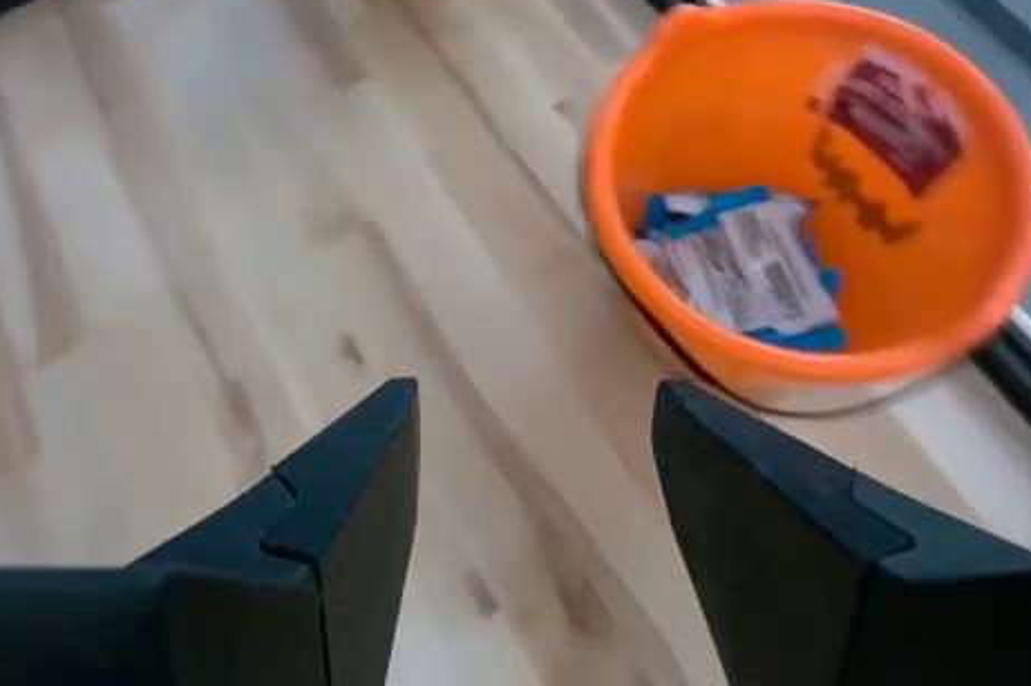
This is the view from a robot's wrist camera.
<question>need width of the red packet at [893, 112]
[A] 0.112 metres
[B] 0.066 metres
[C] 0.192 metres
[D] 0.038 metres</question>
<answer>D</answer>
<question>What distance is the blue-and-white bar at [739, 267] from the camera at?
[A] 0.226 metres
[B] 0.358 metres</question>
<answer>B</answer>
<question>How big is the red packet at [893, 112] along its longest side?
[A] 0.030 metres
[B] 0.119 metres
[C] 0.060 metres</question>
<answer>C</answer>
